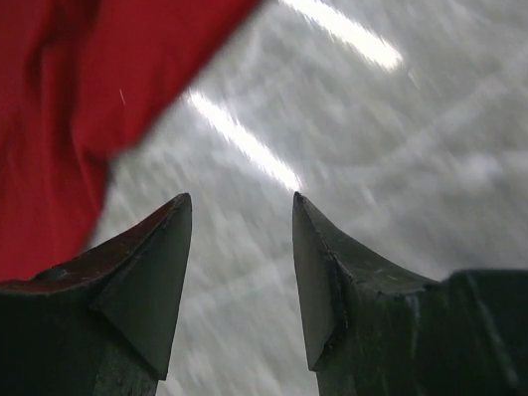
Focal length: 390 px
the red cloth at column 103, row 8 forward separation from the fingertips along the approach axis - 7.5 inches
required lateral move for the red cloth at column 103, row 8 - Left
